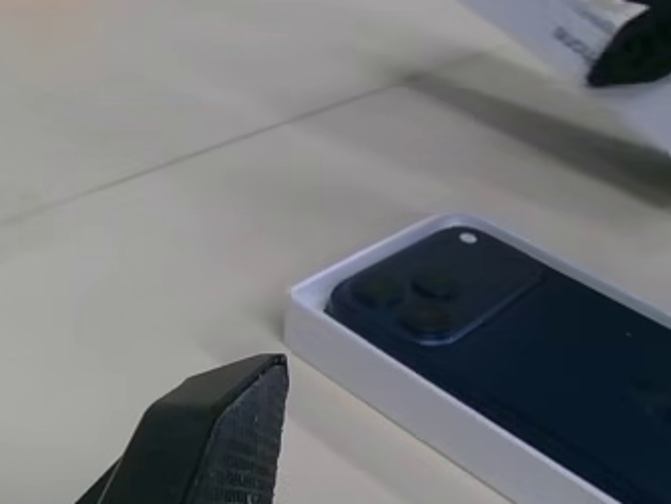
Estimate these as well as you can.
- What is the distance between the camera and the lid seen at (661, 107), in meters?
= 0.345
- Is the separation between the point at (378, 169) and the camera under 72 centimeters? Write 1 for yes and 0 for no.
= 1
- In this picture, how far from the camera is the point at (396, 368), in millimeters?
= 214
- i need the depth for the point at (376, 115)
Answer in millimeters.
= 399
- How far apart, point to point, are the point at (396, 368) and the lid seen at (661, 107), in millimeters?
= 208
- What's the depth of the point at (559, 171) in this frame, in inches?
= 14.4
